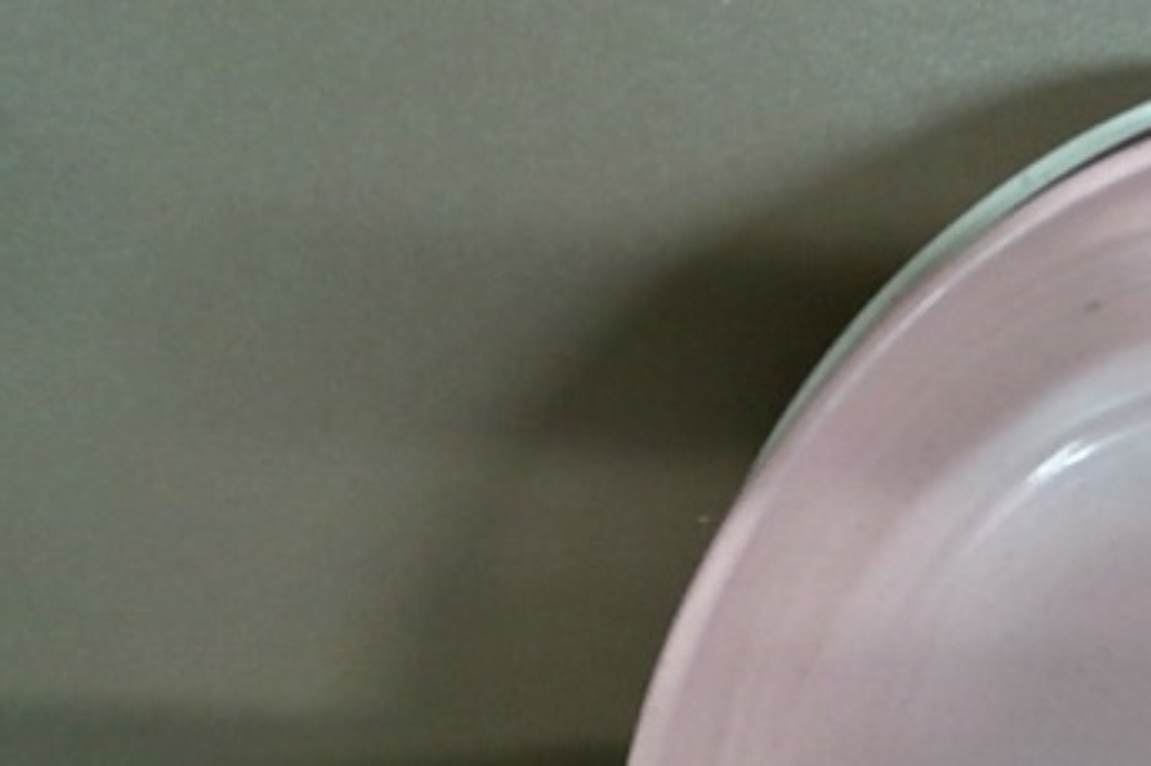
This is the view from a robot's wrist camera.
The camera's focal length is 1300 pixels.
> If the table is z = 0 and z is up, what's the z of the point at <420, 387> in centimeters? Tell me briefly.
It's 0.0 centimetres up.
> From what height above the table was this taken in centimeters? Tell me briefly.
The camera is at 17.3 centimetres.
